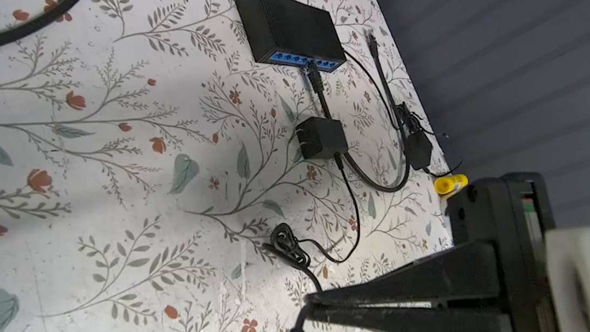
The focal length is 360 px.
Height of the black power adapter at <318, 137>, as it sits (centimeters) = 2.7
